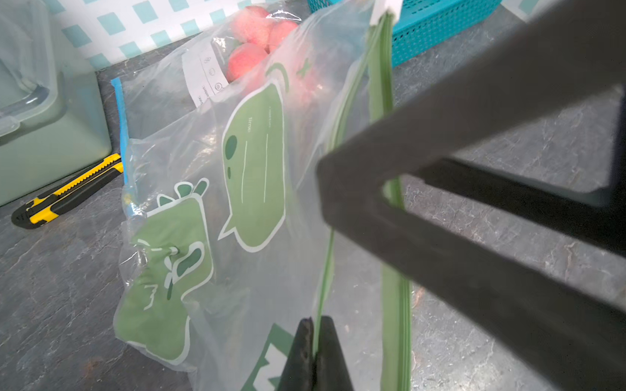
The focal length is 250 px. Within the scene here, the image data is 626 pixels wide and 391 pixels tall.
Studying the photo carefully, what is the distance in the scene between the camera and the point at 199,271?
289 mm

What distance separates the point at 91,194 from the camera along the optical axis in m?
0.35

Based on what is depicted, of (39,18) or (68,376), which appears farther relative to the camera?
(39,18)

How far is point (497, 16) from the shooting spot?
47.6cm

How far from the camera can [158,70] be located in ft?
1.44

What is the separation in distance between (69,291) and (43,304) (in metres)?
0.03

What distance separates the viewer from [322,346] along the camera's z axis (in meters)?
0.08

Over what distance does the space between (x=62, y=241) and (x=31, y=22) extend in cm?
25.7

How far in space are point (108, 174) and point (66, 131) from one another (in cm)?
6.7

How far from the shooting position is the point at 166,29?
48.8 centimetres

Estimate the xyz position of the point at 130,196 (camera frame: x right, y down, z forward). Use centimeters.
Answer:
(-25.0, 0.0, 34.4)

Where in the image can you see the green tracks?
(379, 92)

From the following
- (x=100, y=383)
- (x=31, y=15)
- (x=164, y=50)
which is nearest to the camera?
(x=100, y=383)

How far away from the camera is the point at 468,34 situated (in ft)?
1.50

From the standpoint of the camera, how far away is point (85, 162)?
1.151ft

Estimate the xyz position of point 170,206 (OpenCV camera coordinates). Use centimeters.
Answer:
(-18.3, 1.2, 32.4)

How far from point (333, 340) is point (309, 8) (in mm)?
564

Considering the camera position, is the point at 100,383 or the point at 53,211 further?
the point at 53,211
